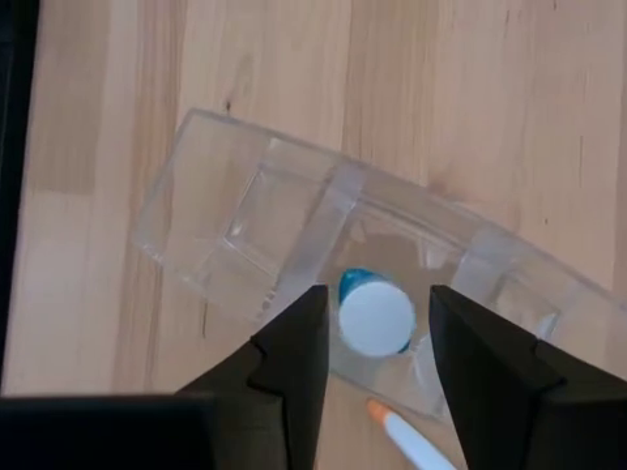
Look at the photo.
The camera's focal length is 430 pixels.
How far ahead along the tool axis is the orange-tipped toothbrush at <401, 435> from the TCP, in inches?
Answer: Projected onto the approach axis, the distance from the fingertips to the orange-tipped toothbrush at <401, 435> comes to 2.7 inches.
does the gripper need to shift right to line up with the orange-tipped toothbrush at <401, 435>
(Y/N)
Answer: Y
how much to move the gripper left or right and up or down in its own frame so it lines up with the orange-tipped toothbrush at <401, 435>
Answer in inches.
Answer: To line the gripper up with the orange-tipped toothbrush at <401, 435> in its own frame, it should move 0.7 inches to the right and 4.6 inches down.
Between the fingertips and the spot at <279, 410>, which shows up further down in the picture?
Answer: The spot at <279, 410> is further down in the picture.
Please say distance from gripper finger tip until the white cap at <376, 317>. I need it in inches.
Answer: Measured at the fingertips, my distance to the white cap at <376, 317> is 0.4 inches.
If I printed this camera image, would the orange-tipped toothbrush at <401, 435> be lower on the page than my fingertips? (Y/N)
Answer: Y.
